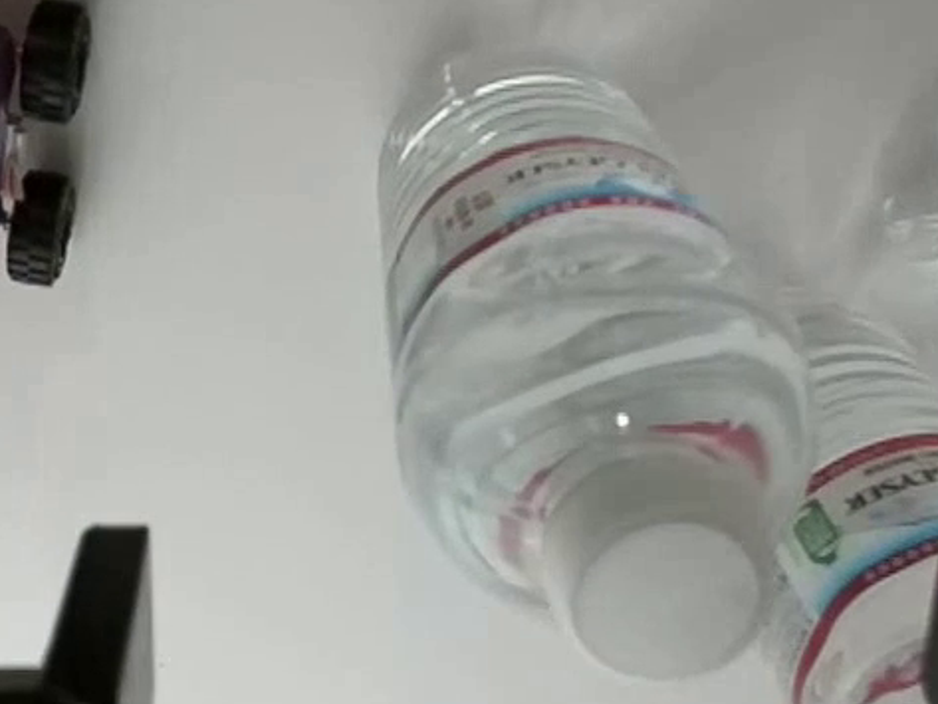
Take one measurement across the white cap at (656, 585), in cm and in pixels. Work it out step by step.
Actual size ≈ 3.1 cm
Opposite edges: (650, 452), (661, 676)
Apparent size = √((661 − 650)² + (676 − 452)²) = 224 px
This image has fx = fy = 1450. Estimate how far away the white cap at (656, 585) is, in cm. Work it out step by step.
Depth = focal length × actual size / apparent size = 1450 × 3.1 / 224 = 20.1 cm
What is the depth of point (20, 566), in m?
0.434
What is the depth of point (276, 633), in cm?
44.0
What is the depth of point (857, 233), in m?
0.375
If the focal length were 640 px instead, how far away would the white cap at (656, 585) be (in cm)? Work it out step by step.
Depth = focal length × actual size / apparent size = 640 × 3.1 / 224 = 8.9 cm
